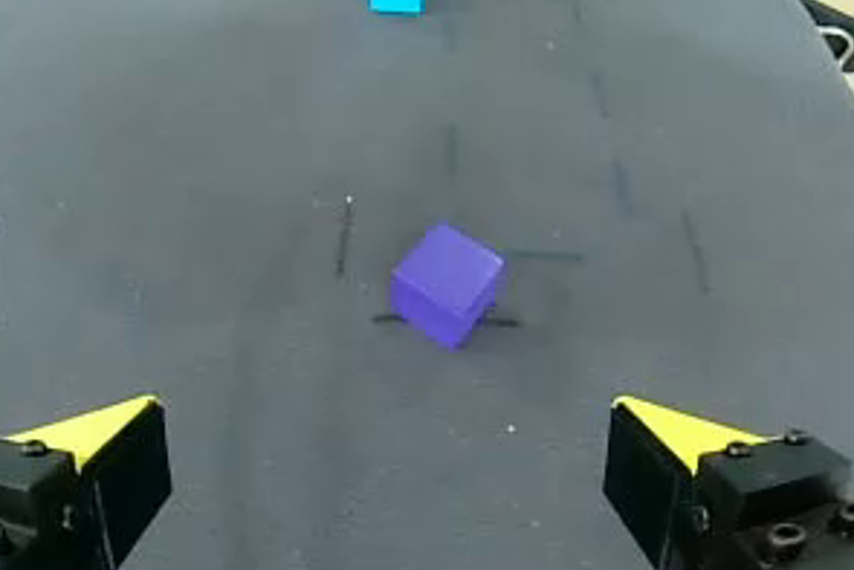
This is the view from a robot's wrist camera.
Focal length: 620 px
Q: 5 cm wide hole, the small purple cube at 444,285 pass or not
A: yes
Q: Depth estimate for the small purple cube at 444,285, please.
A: ~21 cm
